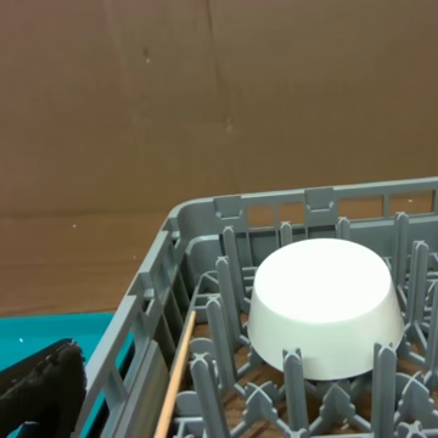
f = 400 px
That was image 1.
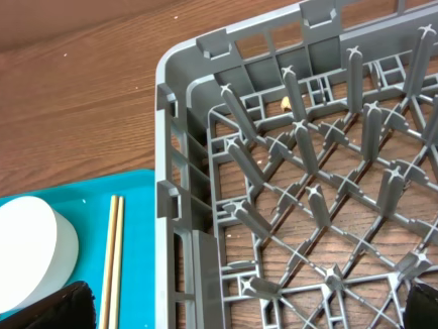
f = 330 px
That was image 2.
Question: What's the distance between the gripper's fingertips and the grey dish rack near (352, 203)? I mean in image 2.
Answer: 225 millimeters

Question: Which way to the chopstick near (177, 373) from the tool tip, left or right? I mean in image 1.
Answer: left

